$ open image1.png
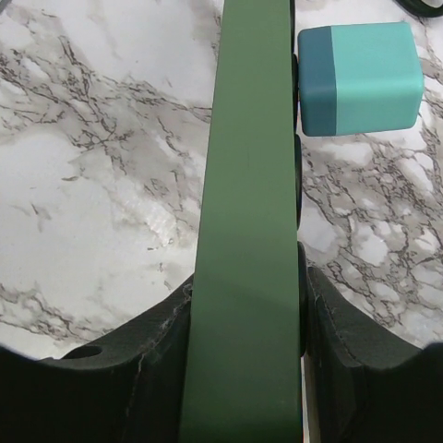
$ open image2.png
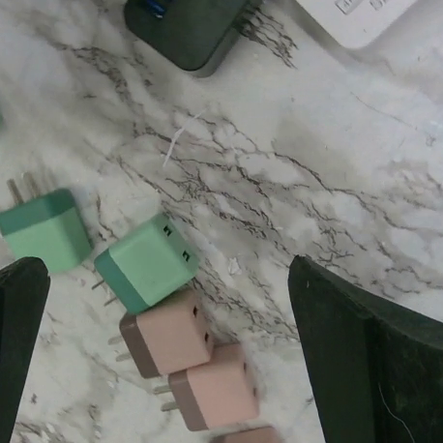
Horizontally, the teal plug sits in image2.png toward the left.
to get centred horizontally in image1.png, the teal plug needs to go left.
